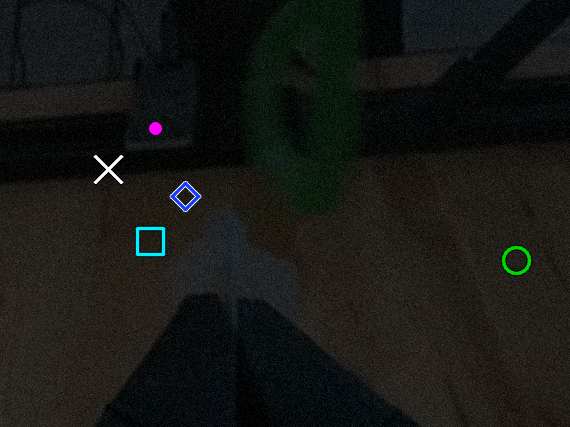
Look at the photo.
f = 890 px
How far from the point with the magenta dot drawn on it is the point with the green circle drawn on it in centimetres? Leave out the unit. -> 27.8
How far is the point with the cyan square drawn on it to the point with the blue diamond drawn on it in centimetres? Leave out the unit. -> 5.6
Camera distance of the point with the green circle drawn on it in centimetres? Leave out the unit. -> 54.3
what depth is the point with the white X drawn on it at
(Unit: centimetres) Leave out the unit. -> 65.3
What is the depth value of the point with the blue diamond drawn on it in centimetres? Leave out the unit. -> 62.1
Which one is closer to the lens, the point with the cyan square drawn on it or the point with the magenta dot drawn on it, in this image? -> point with the cyan square drawn on it
